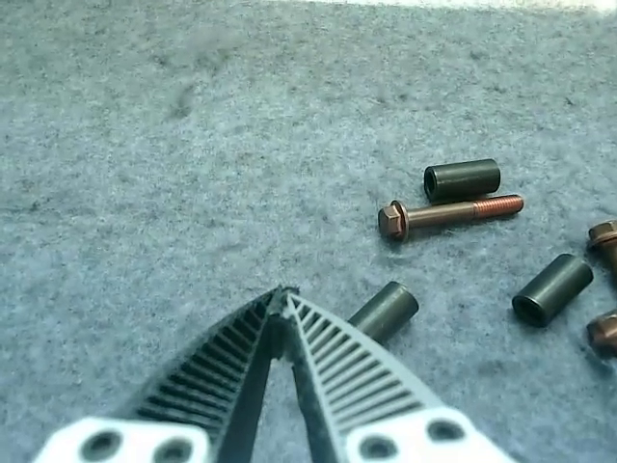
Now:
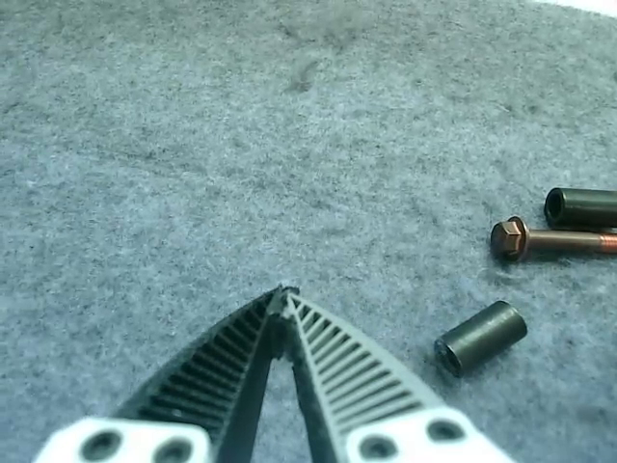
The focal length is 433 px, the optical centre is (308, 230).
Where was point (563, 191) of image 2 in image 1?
[434, 169]
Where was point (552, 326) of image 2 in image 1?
[445, 294]
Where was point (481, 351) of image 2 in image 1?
[378, 332]
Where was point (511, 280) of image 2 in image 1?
[402, 259]
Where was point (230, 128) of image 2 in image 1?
[115, 165]
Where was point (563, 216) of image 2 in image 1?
[438, 192]
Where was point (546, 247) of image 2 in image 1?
[426, 223]
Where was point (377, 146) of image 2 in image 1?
[262, 157]
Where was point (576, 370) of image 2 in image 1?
[472, 331]
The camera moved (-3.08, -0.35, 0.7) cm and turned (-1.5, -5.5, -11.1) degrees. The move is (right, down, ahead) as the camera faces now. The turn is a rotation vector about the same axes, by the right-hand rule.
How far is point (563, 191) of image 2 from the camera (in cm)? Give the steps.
Match in image 1: (434, 169)
Lens distortion: small
Without the rotation = (434, 169) rotated by (1.5, 5.5, 11.1) degrees = (492, 186)
Parallax in x = 492 − 563 = -71 px
Pixels from centre = 492 − 308 = 184 px
Depth = (focal length × move right − pixels from centre × move ahead) / parallax = (433 × (-3.08) − 184 × 0.7) / (-71) = (-1333.64 − 128.8) / (-71) = -1462.44 / (-71) = 20.6 cm
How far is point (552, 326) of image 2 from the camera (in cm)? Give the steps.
Match in image 1: (445, 294)
Lens distortion: small
Without the rotation = (445, 294) rotated by (1.5, 5.5, 11.1) degrees = (477, 315)
Parallax in x = 477 − 552 = -75 px
Pixels from centre = 477 − 308 = 169 px
Depth = (focal length × move right − pixels from centre × move ahead) / parallax = (433 × (-3.08) − 169 × 0.7) / (-75) = (-1333.64 − 118.3) / (-75) = -1451.94 / (-75) = 19.4 cm
